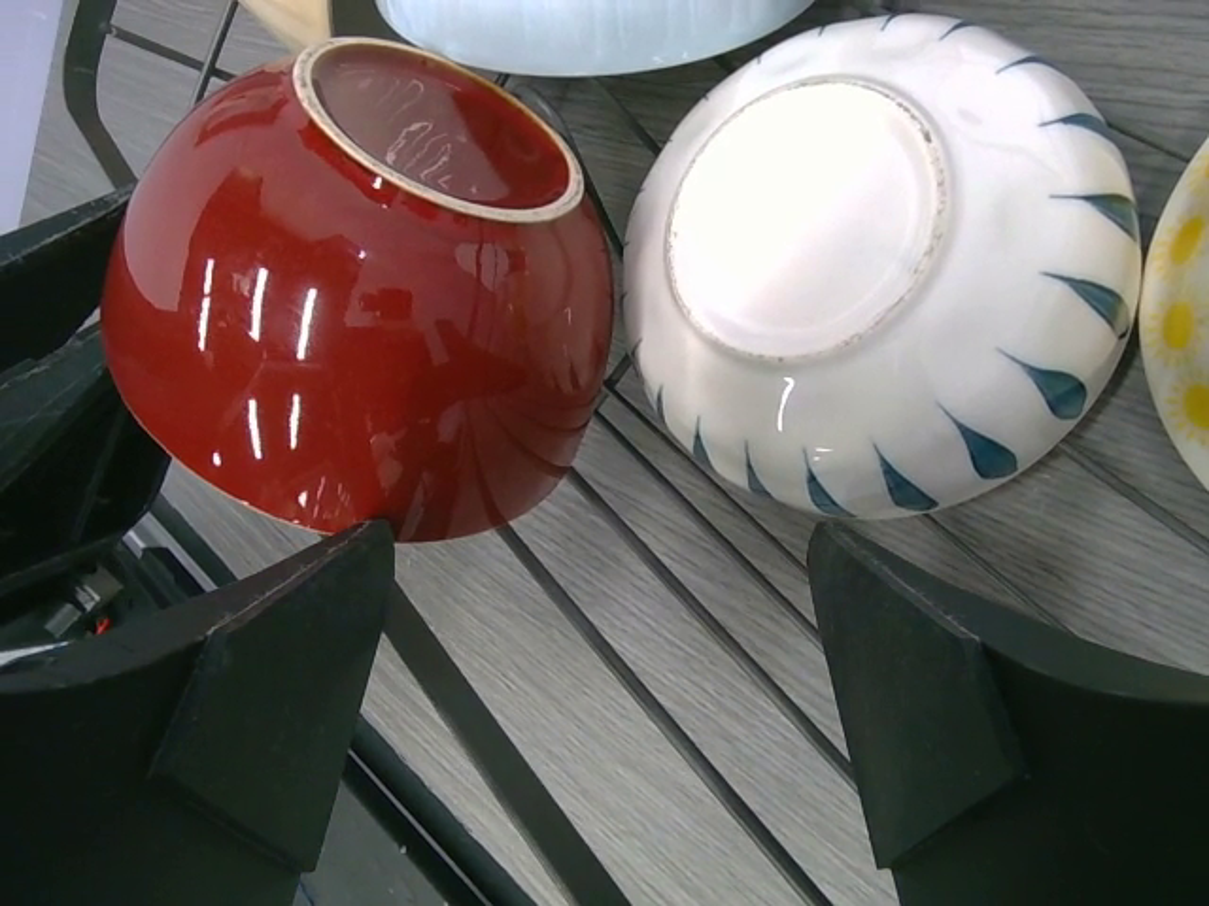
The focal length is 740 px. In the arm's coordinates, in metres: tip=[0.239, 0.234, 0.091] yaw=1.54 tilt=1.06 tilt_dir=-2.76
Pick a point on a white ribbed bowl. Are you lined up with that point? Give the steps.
White ribbed bowl: pixel (888, 267)
Going straight down, the gripper lands at: (760, 528)
Error right in the image ≈ 0.057 m
Error up in the image ≈ 0.049 m
Image right, in the arm's axes = (cos(yaw), sin(yaw)) = (cos(1.54), sin(1.54)) = (0.031, 1.000)
Image up, in the arm's axes = (-sin(yaw), cos(yaw)) = (-1.000, 0.031)
Move = error right × image right + error up × image up = 0.057 × (0.031, 1.000) + 0.049 × (-1.000, 0.031) = (-0.047, 0.059) m
Goal = tip + move = (0.239, 0.234) + (-0.047, 0.059) = (0.192, 0.293) m
Length of the move = √((-0.047)² + 0.059²) = 0.075 m
Lined up (within 0.02 m)? 0.075 ≥ 0.02, so no
